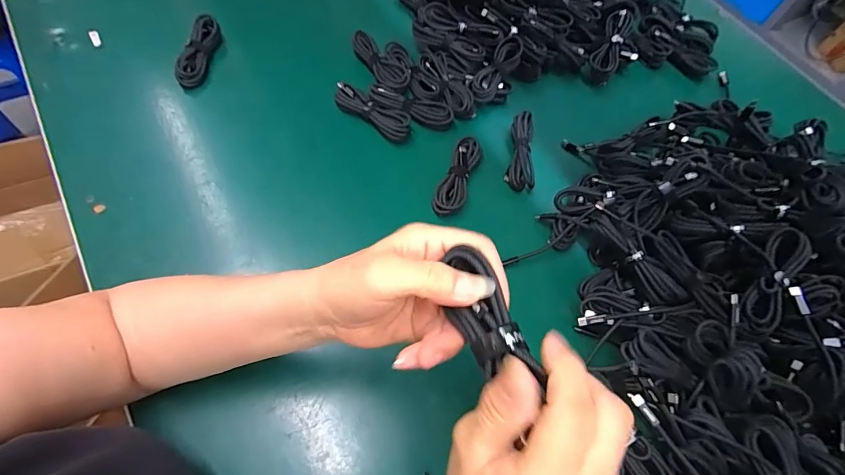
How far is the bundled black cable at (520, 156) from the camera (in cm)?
51.7
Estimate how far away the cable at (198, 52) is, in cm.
53.2
